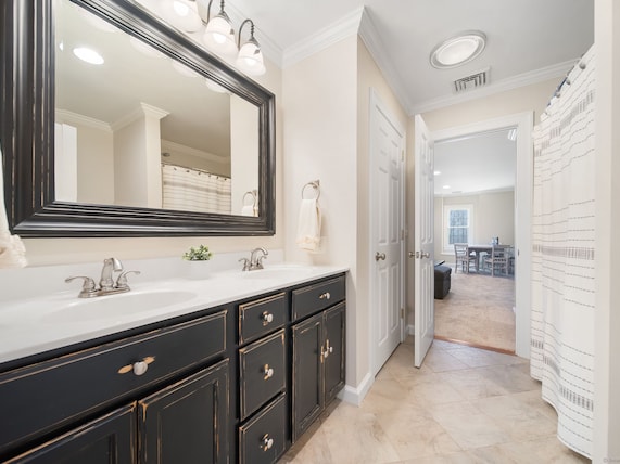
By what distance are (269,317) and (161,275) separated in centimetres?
58

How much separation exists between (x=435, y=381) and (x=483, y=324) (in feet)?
5.20

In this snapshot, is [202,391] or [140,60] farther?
[140,60]

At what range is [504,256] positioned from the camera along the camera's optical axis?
6634mm

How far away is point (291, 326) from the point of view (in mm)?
1147

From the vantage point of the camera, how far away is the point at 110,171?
105 centimetres

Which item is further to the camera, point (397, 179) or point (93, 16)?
point (397, 179)

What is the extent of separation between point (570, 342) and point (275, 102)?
7.47 ft

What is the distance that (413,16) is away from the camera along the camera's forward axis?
1.54m

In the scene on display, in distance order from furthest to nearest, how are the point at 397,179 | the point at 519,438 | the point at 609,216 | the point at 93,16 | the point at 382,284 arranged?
the point at 397,179 → the point at 382,284 → the point at 519,438 → the point at 93,16 → the point at 609,216

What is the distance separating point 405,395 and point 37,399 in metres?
1.84

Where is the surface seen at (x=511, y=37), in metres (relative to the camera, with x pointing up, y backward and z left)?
(1.38, -1.70, -1.43)

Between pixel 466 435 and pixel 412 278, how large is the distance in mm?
1514

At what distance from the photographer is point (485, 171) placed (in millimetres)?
5451

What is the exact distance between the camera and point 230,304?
0.88 meters

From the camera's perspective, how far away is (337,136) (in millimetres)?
1614

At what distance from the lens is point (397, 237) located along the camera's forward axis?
235 centimetres

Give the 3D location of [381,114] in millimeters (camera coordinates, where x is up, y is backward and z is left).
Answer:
(942, -1937, -575)

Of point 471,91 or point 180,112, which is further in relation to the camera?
point 471,91

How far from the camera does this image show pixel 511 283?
17.3 feet

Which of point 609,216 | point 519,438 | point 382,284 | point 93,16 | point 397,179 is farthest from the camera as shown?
point 397,179

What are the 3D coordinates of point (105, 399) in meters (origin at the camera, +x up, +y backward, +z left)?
(-0.40, -0.59, 0.49)

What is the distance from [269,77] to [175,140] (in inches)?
36.2
